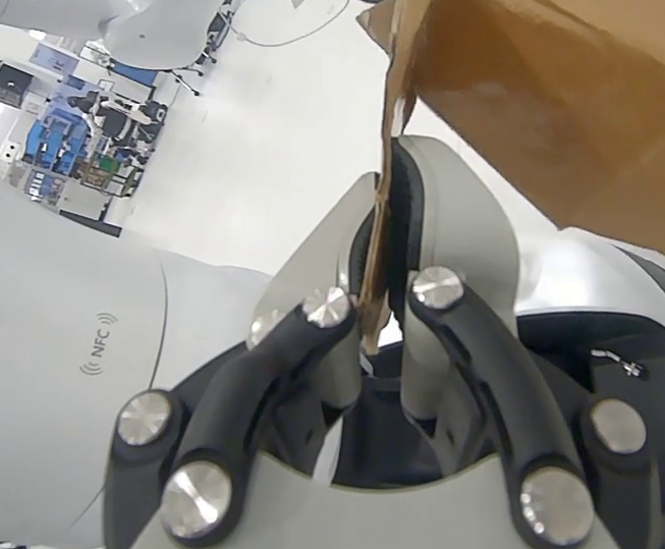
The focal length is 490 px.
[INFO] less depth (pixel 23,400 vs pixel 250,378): pixel 250,378
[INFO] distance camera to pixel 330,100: 100 in
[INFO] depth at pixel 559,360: 27 in
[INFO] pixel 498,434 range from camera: 3 in
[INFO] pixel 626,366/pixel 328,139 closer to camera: pixel 626,366
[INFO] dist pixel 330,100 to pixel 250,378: 104 in
